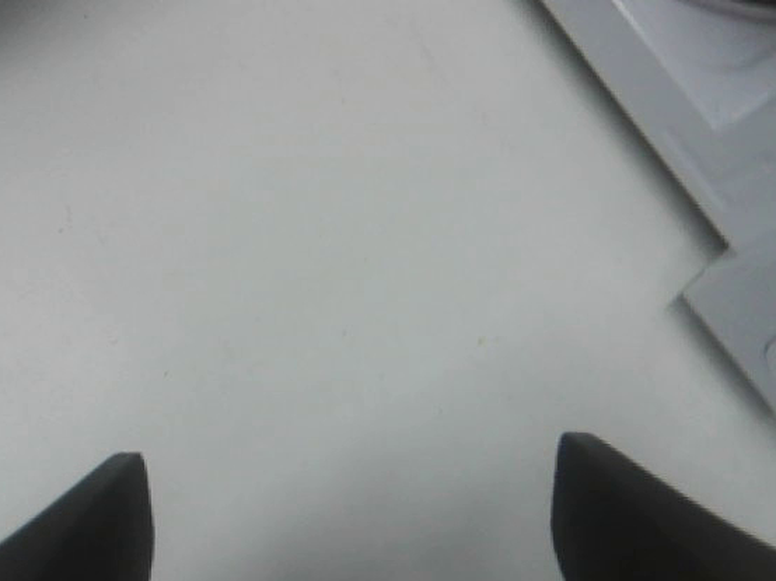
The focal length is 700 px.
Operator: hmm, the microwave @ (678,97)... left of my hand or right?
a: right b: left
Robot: a: right
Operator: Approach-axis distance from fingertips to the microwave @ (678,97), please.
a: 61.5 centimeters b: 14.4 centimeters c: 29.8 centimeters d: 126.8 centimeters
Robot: b: 14.4 centimeters
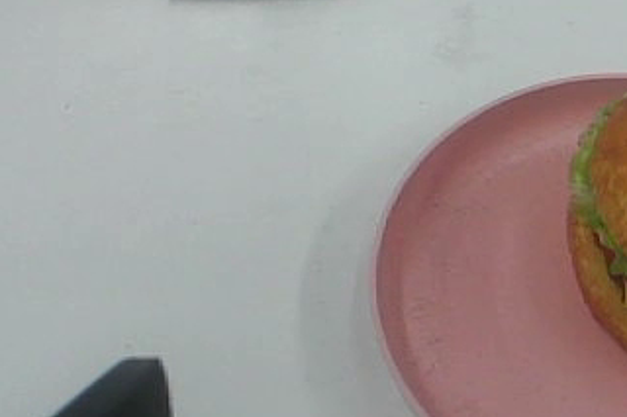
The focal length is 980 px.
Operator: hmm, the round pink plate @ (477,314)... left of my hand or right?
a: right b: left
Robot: a: right
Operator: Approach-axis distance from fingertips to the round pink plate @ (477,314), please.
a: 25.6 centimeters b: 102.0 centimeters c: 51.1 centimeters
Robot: a: 25.6 centimeters
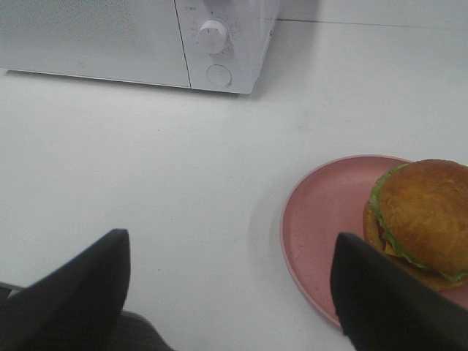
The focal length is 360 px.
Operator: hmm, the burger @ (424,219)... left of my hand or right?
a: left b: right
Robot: b: right
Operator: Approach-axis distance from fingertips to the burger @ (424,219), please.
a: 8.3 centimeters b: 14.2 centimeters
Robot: b: 14.2 centimeters
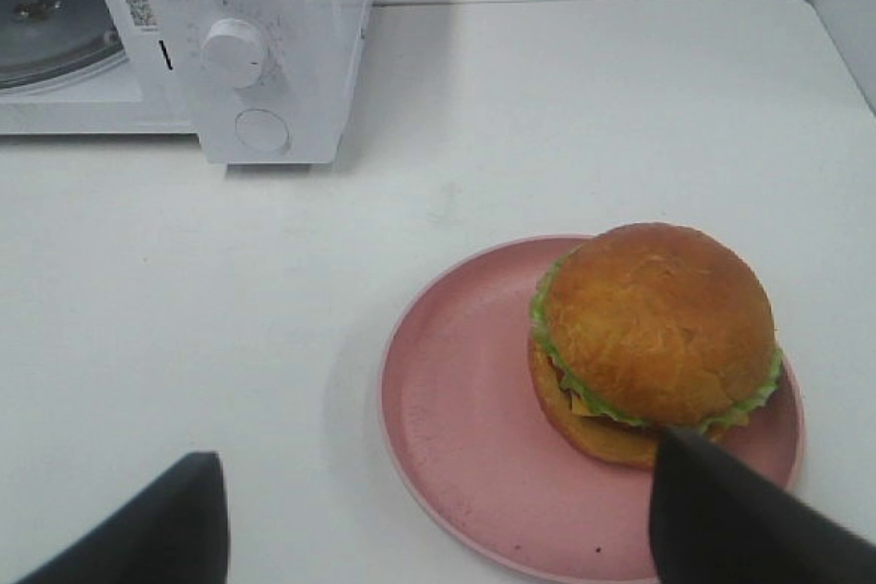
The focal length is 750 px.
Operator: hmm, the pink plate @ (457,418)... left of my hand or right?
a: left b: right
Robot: b: right
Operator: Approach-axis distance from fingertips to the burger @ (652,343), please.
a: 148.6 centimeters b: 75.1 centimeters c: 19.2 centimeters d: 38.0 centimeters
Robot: c: 19.2 centimeters
